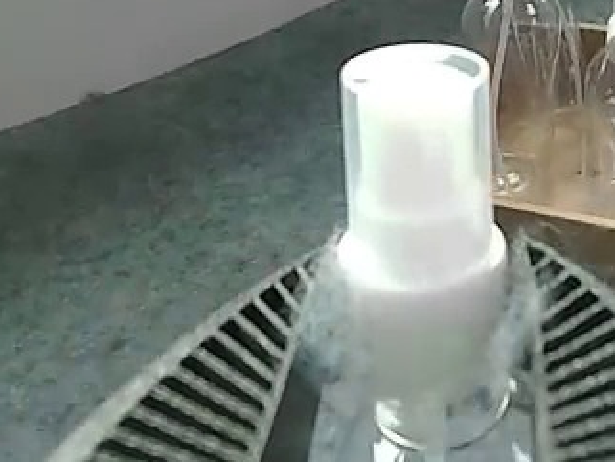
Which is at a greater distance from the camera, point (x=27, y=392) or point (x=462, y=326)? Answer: Point (x=27, y=392), by depth.
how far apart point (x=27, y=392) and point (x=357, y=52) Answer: The distance is about 11.8 inches.
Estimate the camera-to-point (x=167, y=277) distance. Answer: Estimated at 15.8 inches.
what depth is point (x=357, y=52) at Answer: 21.8 inches from the camera.
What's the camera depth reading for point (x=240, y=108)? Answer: Roughly 20.3 inches from the viewpoint.
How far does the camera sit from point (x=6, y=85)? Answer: Looks like 18.3 inches.
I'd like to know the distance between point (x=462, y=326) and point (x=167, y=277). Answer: ~11.9 inches
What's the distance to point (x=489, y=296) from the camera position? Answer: 4.4 inches from the camera.
